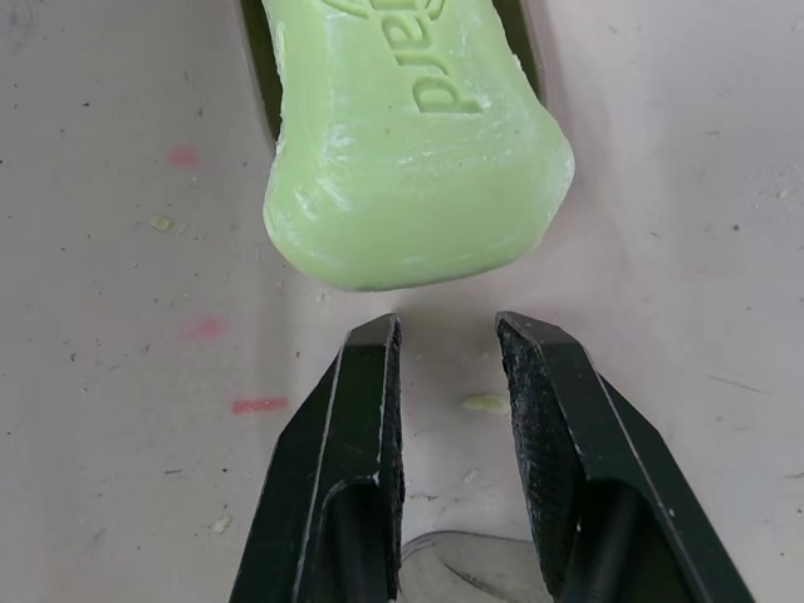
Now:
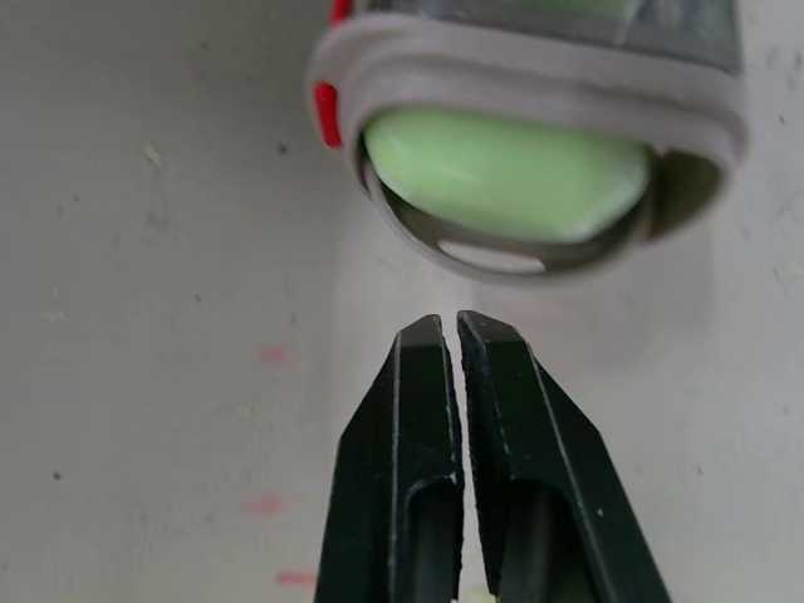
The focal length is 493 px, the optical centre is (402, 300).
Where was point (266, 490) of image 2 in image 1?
[204, 310]
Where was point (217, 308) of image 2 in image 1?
[113, 109]
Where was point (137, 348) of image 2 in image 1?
[31, 167]
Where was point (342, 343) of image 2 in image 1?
[264, 130]
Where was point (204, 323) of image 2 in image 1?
[100, 129]
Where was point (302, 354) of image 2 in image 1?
[219, 149]
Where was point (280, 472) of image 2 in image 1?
[216, 288]
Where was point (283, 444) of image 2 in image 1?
[214, 255]
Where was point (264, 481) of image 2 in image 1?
[199, 300]
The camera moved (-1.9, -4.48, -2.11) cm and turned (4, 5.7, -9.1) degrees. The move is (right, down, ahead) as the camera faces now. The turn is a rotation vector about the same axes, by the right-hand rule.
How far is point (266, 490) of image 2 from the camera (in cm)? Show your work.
In image 1: (204, 310)
Lens distortion: small
Corrected for the turn = (204, 310) rotated by (-4, -5.7, 9.1) degrees = (142, 309)
Disparity in y = 309 - 490 = -181 px
Pixels from centre = 309 - 300 = 9 px
Depth = (focal length * move down - pixels from centre * move ahead) / disparity = (493 * (-4.48) - 9 * (-2.11)) / (-181) = (-2208.64 - (-18.99)) / (-181) = -2189.65 / (-181) = 12.1 cm
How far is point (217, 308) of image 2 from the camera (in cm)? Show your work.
In image 1: (113, 109)
Lens distortion: small
Corrected for the turn = (113, 109) rotated by (-4, -5.7, 9.1) degrees = (86, 89)
Disparity in y = 89 - 308 = -219 px
Pixels from centre = 89 - 300 = -211 px
Depth = (focal length * move down - pixels from centre * move ahead) / disparity = (493 * (-4.48) - (-211) * (-2.11)) / (-219) = (-2208.64 - 445.21) / (-219) = -2653.85 / (-219) = 12.1 cm
